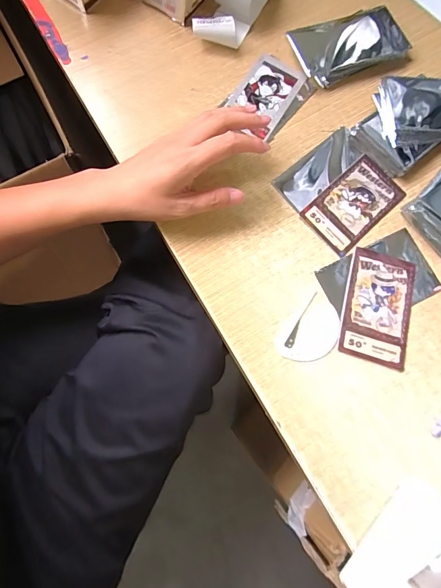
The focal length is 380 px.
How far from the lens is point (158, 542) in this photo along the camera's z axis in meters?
1.16

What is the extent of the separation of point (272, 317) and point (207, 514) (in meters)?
0.92

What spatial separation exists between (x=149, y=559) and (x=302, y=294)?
1037mm

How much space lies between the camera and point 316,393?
1.350 feet

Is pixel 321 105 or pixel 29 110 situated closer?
pixel 321 105

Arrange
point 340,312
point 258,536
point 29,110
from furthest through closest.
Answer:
point 258,536 > point 29,110 > point 340,312

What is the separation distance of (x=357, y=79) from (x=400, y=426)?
15.52 inches

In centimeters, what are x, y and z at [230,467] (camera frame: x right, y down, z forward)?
(1.2, 44.6, 115.6)

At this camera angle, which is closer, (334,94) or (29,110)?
(334,94)

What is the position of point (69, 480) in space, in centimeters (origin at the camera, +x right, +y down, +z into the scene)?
(-15.6, 18.0, 41.0)

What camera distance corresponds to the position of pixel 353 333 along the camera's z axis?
0.42m

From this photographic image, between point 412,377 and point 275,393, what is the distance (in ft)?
0.45

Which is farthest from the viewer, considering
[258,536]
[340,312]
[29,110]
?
[258,536]

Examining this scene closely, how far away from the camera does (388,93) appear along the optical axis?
44.7 centimetres

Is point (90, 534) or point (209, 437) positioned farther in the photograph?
point (209, 437)

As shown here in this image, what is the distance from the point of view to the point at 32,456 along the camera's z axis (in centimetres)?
43.0

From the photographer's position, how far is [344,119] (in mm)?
455

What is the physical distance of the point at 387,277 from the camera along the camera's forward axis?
0.43m

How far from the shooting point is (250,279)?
41.6 centimetres

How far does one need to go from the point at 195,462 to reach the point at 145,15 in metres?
1.11

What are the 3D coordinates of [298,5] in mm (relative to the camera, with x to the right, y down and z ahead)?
(107, -403, 479)

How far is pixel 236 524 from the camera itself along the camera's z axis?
1122mm
